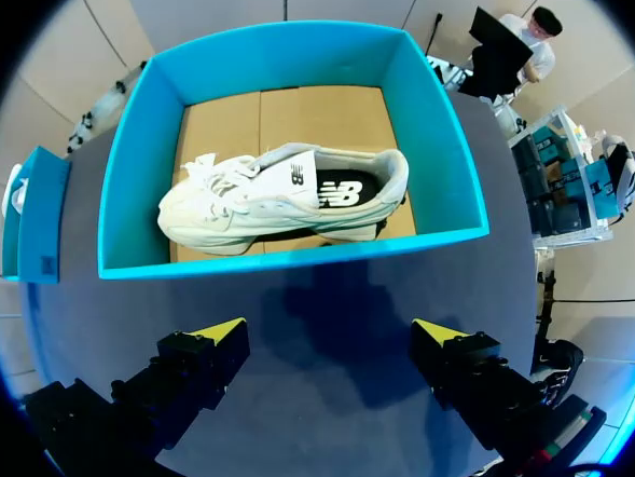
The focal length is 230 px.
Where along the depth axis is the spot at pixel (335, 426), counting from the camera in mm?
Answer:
Roughly 258 mm
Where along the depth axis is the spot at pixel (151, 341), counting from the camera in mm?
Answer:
Roughly 260 mm
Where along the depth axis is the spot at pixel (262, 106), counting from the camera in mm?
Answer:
Roughly 315 mm
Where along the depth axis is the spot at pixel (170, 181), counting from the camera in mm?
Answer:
Roughly 289 mm
